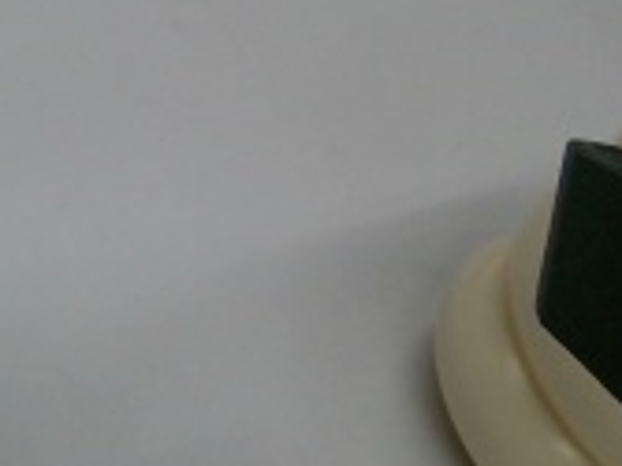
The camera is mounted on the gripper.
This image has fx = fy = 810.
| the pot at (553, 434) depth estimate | 21.3 cm. |
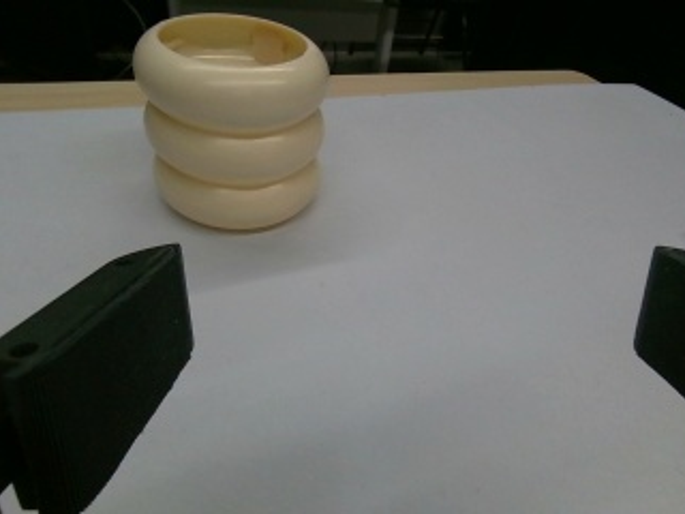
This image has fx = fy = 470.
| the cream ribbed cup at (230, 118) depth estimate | 23.6 cm. |
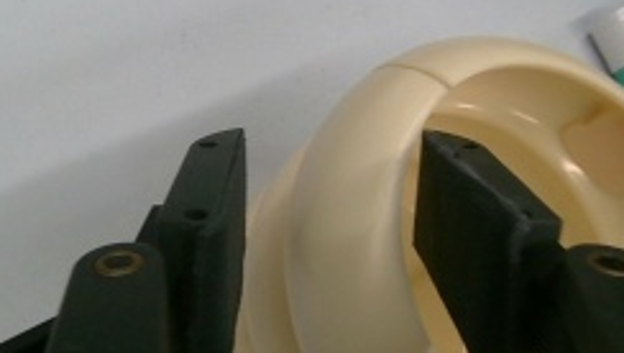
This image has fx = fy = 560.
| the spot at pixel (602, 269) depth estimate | 7.4 cm. |
